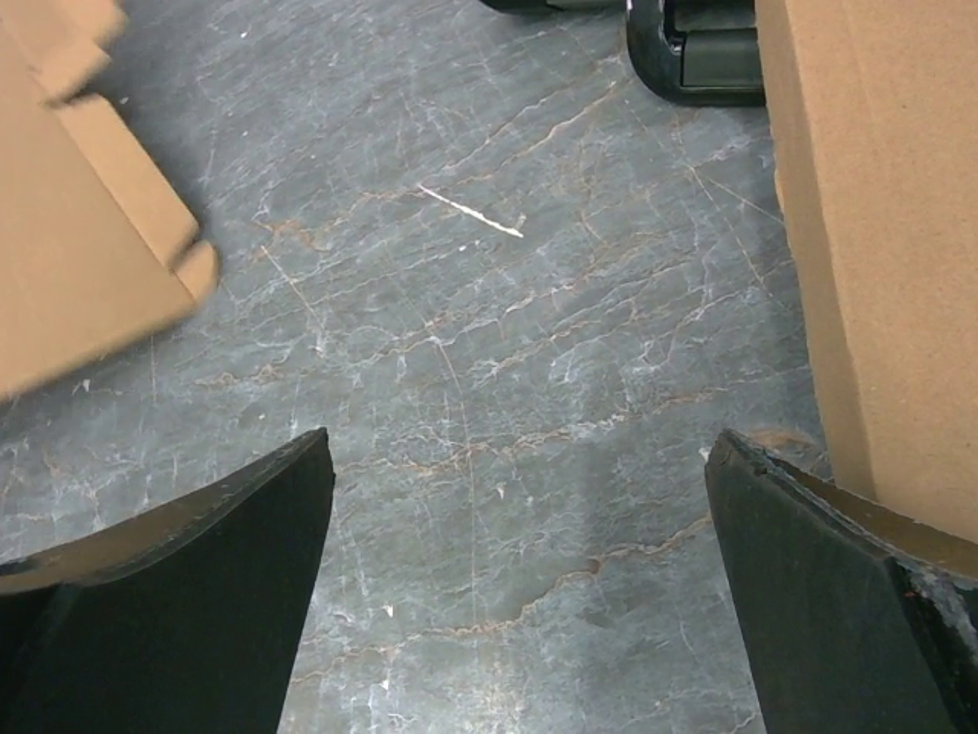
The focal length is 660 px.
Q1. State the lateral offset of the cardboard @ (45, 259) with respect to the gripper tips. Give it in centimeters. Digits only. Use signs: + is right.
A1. -23.9

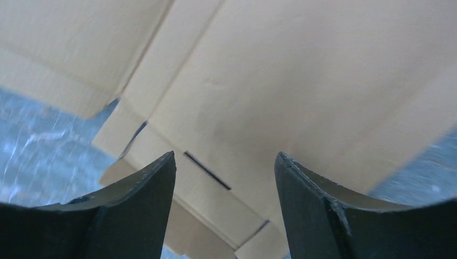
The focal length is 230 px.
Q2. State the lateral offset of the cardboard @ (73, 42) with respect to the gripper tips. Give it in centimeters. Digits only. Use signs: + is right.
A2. -11.0

